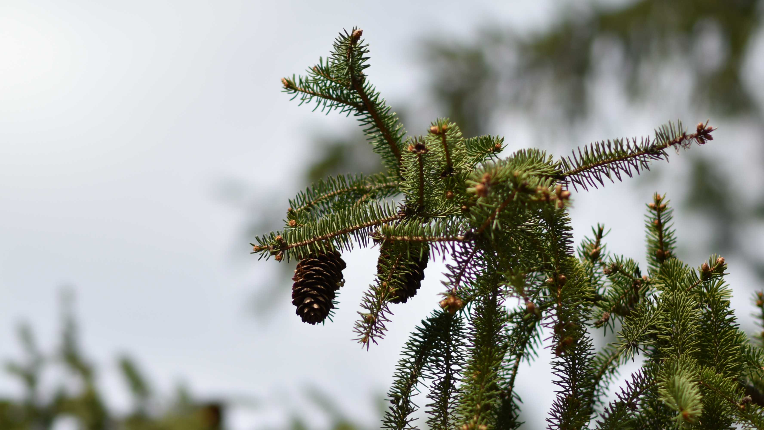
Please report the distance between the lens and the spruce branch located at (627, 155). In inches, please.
~16 inches
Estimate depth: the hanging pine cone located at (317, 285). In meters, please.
~0.42 meters
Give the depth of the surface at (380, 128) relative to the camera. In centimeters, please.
~50 centimeters
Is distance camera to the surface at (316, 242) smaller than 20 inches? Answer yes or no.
yes
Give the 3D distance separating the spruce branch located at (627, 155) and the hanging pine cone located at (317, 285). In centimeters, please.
~21 centimeters
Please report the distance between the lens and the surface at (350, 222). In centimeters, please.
~41 centimeters
